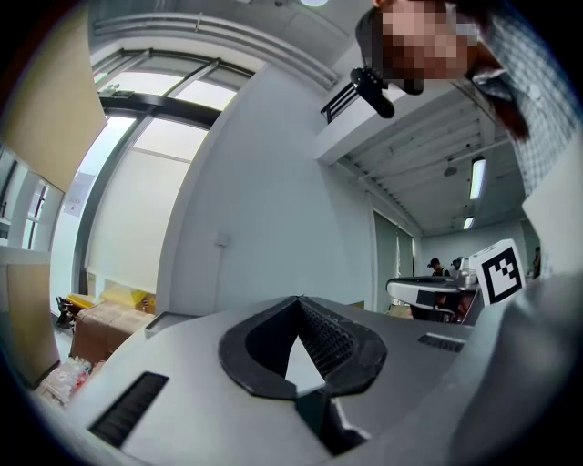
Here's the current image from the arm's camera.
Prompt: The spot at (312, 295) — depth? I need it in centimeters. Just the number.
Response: 115.8

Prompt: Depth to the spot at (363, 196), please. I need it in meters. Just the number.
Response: 2.000

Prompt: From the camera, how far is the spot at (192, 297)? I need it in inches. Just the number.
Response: 27.3

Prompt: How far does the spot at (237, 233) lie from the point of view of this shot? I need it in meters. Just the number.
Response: 0.927

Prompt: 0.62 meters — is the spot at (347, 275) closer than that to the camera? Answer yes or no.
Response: no

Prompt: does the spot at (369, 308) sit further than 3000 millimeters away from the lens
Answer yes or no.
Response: no

